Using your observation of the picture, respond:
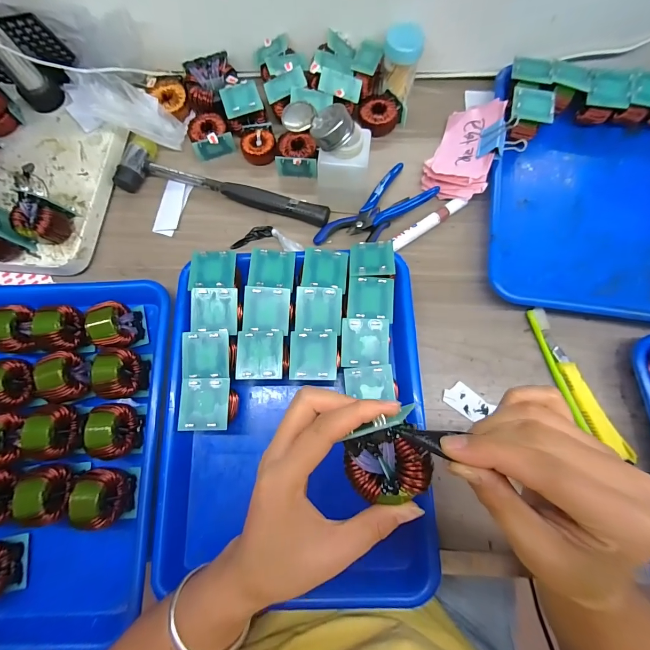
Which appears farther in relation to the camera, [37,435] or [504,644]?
[504,644]

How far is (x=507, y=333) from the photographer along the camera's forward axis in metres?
0.372

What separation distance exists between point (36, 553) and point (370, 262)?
42.6 centimetres

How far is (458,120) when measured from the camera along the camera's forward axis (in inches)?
17.16

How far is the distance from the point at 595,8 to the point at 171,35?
510mm

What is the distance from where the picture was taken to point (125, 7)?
38.9 centimetres

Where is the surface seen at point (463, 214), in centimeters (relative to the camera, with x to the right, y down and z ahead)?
(16.8, -13.5, 41.1)

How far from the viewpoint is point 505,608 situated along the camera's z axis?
1.284 feet

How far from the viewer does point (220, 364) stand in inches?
12.69

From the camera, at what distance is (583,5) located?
0.392 meters

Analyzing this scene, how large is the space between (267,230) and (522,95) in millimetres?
341

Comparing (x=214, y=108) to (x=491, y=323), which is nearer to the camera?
(x=491, y=323)

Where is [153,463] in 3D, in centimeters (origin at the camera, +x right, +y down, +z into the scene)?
(-16.2, 13.1, 32.0)

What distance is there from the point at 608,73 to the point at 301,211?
1.335 ft

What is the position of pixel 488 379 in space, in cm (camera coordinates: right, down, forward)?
(17.1, 5.7, 35.4)

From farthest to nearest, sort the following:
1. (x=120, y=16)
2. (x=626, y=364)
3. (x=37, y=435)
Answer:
(x=120, y=16), (x=626, y=364), (x=37, y=435)

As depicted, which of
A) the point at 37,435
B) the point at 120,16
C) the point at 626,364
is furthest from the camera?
the point at 120,16

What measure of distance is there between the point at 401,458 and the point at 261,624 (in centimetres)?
29.3

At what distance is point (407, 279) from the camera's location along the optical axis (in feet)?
1.186

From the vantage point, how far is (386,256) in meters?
0.344

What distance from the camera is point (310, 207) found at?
40.2 centimetres

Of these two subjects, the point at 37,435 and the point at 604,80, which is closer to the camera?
the point at 37,435

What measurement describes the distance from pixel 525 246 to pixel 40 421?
1.793 ft
